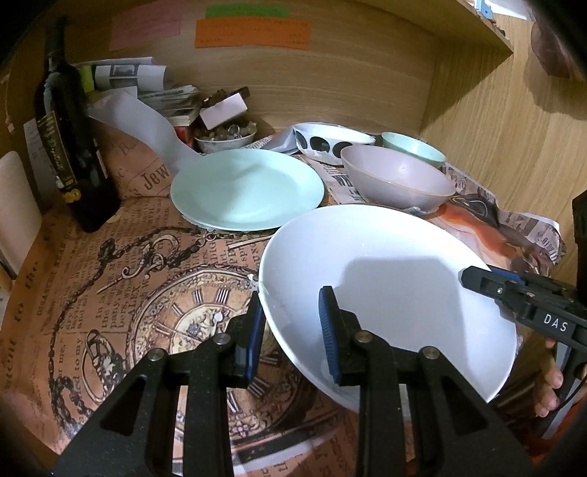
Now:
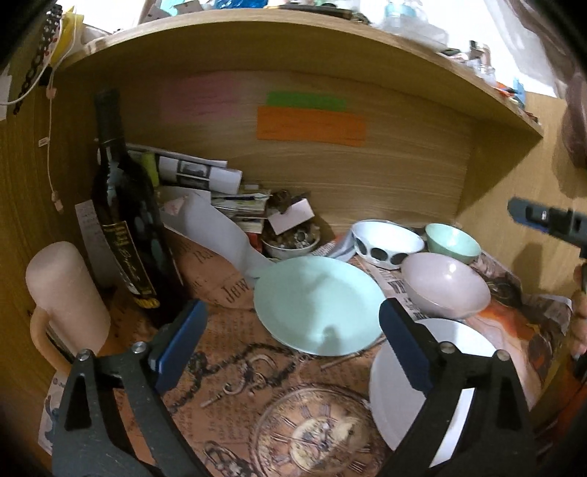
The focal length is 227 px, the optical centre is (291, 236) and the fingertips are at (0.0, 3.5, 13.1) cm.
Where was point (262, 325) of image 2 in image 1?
[175, 208]
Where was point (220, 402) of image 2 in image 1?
[115, 286]
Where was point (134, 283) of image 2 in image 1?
[59, 174]
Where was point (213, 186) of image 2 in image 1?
[141, 84]
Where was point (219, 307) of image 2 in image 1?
[140, 198]
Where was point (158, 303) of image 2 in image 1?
[79, 195]
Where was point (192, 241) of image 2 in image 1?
[115, 128]
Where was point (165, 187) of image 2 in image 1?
[100, 92]
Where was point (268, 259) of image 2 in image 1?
[198, 154]
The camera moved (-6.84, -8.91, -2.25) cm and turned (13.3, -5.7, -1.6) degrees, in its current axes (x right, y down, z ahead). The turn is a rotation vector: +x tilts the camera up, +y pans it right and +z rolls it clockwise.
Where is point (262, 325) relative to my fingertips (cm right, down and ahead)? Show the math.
Same point in image 1: (175, 208)
Lens distortion: too large to triangulate
Estimated depth ≈ 27.2 cm
Right of the camera ≈ -3.8 cm
Down from the camera ≈ 11.3 cm
Offset = (right, down, depth) − fingertips = (-3.8, 11.3, 27.2) − (0.0, 3.5, 13.1) = (-3.8, 7.8, 14.1) cm
Between the fingers? no
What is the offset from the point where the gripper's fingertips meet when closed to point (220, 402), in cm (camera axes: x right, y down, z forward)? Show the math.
Same point in image 1: (115, 286)
Lens distortion: too large to triangulate
Estimated depth ≈ 17.0 cm
Right of the camera ≈ -7.0 cm
Down from the camera ≈ 16.3 cm
Offset = (right, down, depth) − fingertips = (-7.0, 16.3, 17.0) − (0.0, 3.5, 13.1) = (-7.0, 12.8, 3.9) cm
Between the fingers? no
